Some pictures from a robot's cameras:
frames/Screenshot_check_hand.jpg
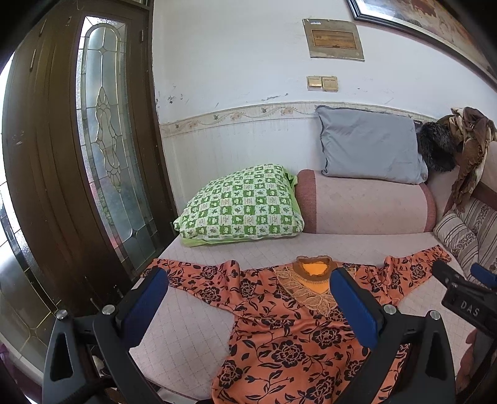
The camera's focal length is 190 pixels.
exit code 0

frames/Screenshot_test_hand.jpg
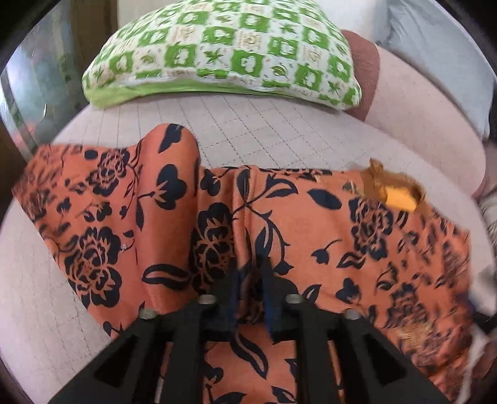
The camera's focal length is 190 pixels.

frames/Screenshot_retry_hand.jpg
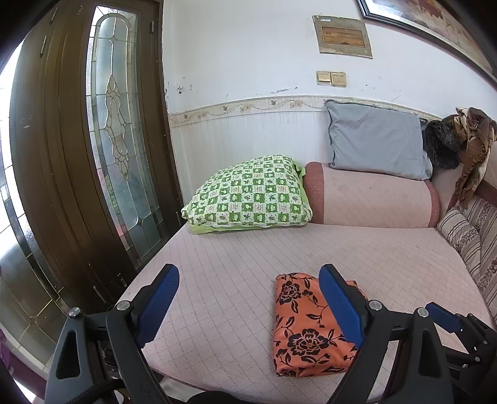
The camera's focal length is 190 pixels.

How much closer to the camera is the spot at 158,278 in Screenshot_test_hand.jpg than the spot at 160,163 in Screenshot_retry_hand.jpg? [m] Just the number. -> 0.995
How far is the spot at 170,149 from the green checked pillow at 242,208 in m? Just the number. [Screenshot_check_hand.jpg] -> 0.864
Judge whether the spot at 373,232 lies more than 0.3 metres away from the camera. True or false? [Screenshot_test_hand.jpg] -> False.
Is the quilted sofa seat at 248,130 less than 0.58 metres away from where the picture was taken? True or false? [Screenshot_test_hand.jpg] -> True.
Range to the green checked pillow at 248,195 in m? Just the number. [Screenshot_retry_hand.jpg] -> 0.757
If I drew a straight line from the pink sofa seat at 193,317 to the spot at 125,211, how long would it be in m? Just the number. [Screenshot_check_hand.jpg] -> 0.722
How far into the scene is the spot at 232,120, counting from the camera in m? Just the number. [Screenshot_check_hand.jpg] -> 1.087
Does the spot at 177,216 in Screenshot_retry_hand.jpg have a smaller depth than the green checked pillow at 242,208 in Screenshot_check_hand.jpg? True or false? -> False.
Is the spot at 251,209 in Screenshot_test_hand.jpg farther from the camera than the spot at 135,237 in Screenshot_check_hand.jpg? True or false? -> False.
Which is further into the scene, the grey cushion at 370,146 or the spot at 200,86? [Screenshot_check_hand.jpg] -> spot at 200,86
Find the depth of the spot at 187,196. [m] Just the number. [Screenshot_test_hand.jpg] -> 0.118
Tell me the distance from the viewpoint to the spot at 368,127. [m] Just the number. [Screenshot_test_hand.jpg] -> 0.350
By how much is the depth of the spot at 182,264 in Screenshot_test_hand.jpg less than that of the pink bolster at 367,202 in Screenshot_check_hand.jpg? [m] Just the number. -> 0.674
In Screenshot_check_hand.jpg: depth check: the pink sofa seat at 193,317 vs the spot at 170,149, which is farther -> spot at 170,149
